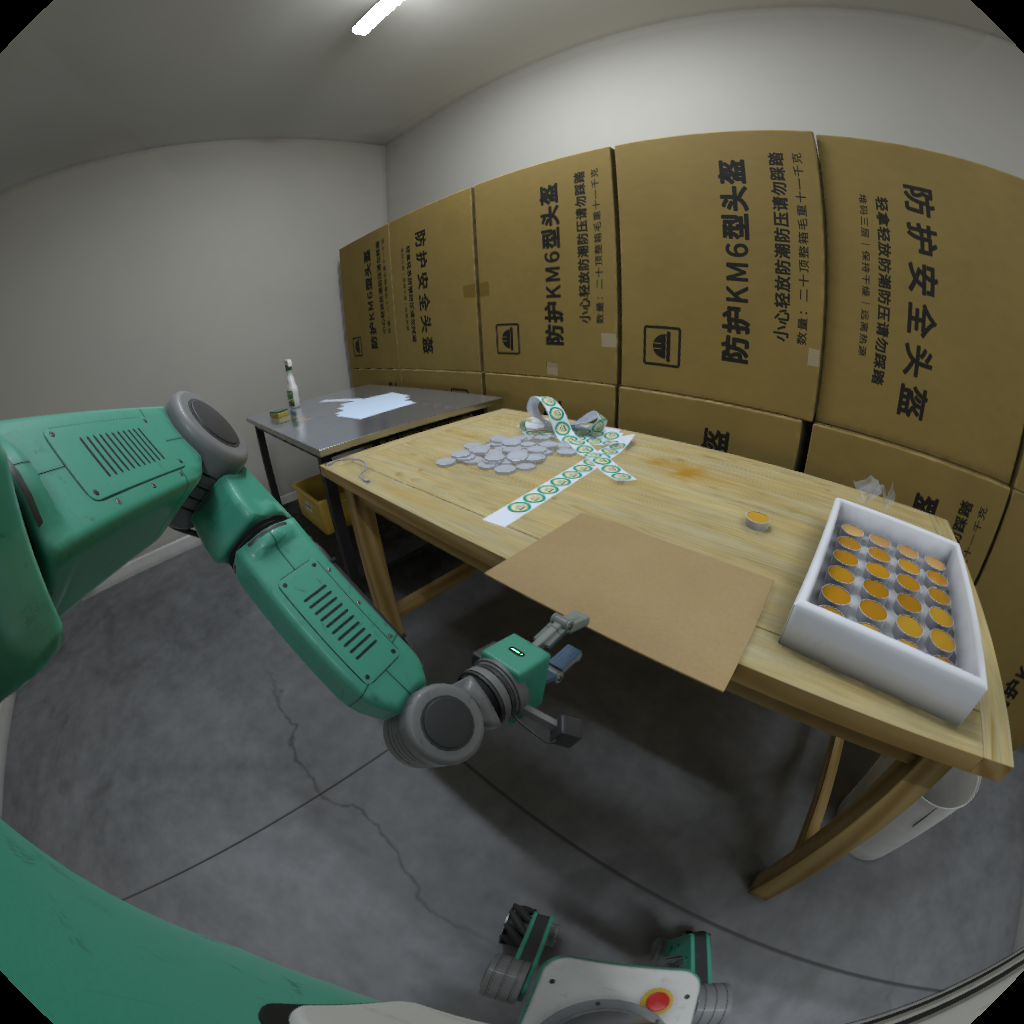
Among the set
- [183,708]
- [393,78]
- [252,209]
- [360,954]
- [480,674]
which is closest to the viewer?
[480,674]

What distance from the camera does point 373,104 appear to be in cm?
156.9

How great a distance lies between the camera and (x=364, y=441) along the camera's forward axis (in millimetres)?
1295

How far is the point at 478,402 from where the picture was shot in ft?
5.387

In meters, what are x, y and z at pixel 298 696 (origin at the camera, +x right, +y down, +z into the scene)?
(-0.763, 0.659, 1.245)

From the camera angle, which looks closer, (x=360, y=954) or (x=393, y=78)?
(x=360, y=954)

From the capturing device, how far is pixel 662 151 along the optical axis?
0.881 m

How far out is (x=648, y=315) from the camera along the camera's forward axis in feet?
3.875

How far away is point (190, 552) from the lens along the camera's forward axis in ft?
7.091

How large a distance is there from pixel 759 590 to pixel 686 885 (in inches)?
31.26

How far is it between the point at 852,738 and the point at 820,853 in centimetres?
33.3

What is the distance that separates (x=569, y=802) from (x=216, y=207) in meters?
3.434

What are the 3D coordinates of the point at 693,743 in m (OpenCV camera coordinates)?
(0.548, 0.699, 1.034)

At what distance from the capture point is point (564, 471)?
0.988 metres

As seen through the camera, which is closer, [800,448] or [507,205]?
[800,448]

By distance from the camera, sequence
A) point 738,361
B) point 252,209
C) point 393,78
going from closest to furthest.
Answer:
1. point 738,361
2. point 393,78
3. point 252,209

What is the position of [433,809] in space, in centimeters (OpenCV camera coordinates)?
(-21.2, 80.2, 90.4)

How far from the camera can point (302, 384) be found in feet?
8.341

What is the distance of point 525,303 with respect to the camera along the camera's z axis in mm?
1485

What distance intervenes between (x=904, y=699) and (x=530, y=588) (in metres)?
0.541

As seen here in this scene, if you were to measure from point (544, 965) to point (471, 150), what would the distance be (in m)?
3.195

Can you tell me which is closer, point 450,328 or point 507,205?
point 507,205

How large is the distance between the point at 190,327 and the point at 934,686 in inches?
126.35
